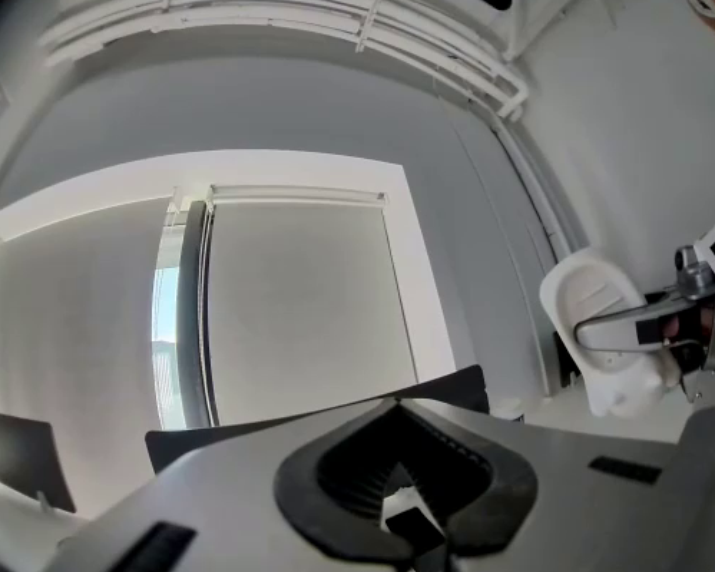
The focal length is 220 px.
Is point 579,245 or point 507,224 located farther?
point 579,245

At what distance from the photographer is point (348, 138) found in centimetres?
79.4

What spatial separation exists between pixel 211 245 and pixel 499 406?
1027mm

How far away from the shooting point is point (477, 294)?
2.377 feet

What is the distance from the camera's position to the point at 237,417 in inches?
22.92

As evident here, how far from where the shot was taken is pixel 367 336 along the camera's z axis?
2.534 ft

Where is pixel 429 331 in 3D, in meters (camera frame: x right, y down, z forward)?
(0.241, 0.156, 0.693)

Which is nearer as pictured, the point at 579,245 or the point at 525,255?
the point at 525,255

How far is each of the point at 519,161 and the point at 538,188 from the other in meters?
0.298

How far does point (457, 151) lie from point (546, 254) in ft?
2.750

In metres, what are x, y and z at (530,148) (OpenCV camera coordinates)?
(1.612, -1.399, 1.494)

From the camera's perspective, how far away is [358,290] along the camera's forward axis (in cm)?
82.1

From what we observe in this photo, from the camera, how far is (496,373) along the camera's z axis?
63.8 centimetres

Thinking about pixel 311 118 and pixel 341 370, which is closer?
pixel 341 370

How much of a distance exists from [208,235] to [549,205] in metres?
1.879

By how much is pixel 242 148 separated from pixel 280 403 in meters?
0.838

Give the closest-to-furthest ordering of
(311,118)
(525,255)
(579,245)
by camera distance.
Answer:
(311,118)
(525,255)
(579,245)

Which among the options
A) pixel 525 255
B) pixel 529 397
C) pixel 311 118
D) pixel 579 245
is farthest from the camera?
pixel 579 245

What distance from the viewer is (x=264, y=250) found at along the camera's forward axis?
77.0cm

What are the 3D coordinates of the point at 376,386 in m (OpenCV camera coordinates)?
(0.058, 0.357, 0.721)

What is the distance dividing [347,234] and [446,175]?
0.554 m

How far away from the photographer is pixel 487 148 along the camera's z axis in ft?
4.046

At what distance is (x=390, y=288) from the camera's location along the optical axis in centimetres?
86.0
